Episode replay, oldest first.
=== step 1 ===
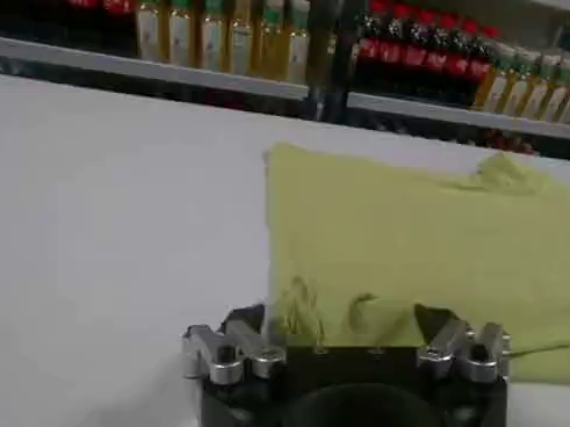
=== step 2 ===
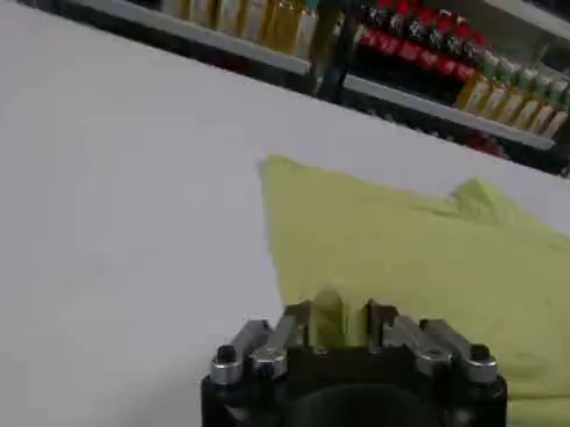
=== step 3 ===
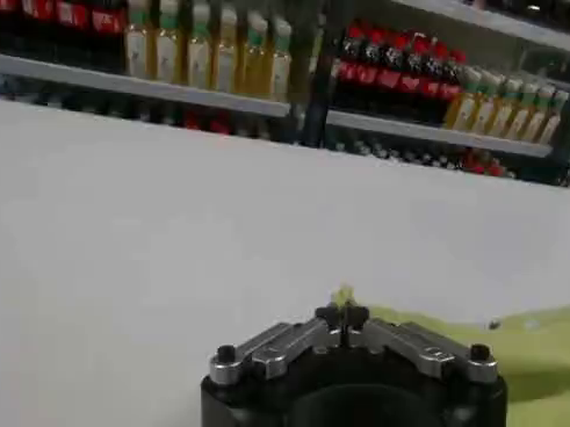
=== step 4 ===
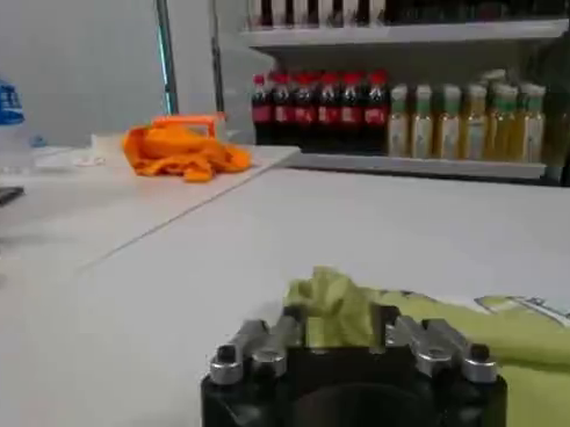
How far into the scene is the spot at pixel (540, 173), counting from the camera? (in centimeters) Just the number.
98.7
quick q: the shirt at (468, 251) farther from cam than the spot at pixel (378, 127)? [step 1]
no
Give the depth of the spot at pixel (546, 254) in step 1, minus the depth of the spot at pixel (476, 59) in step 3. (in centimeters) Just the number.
-112.3
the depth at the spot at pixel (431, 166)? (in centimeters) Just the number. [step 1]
50.8
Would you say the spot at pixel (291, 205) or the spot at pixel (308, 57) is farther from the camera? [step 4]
spot at pixel (308, 57)
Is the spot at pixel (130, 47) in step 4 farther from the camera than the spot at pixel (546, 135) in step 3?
yes
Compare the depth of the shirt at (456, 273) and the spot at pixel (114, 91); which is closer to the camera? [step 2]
shirt at (456, 273)
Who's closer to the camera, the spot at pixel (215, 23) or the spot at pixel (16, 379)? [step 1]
spot at pixel (16, 379)
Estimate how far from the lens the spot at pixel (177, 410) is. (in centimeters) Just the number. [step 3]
22.6
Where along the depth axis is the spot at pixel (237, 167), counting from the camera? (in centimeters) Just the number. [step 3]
52.6
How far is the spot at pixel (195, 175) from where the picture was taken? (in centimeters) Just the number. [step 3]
48.3
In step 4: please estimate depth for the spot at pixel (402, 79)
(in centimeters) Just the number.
132.6
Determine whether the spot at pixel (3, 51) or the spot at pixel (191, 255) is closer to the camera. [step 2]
spot at pixel (191, 255)
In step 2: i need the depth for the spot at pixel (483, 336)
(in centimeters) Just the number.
32.6
